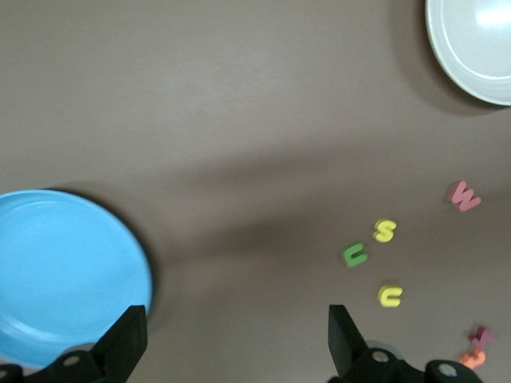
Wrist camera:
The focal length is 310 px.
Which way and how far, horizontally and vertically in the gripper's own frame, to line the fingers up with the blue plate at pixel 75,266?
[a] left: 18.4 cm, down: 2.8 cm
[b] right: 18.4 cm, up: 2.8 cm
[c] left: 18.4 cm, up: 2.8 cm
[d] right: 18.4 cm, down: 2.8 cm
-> a
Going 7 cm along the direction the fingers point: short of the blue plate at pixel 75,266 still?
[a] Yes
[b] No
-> a
